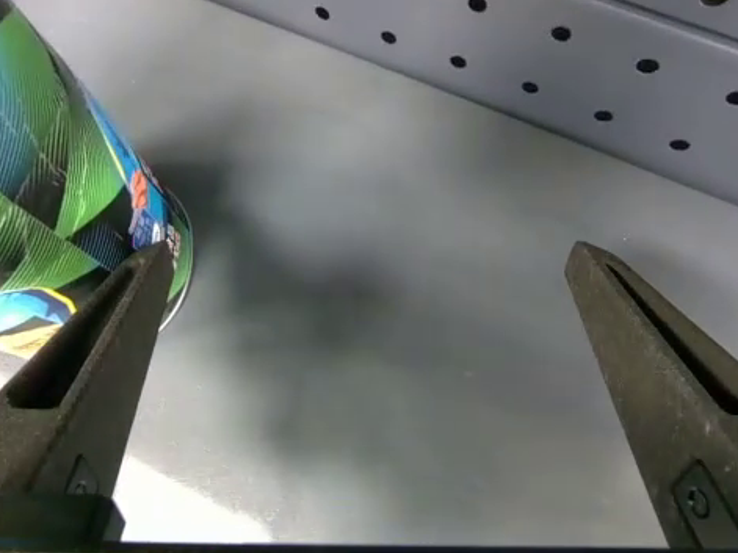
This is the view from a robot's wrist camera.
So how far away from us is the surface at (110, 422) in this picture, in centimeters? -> 8.5 centimeters
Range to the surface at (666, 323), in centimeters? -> 9.6 centimeters
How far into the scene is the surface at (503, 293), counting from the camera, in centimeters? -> 16.9 centimeters
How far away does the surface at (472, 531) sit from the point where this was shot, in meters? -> 0.144 meters
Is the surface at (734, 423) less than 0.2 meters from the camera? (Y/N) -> Y
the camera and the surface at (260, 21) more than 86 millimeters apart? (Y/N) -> Y
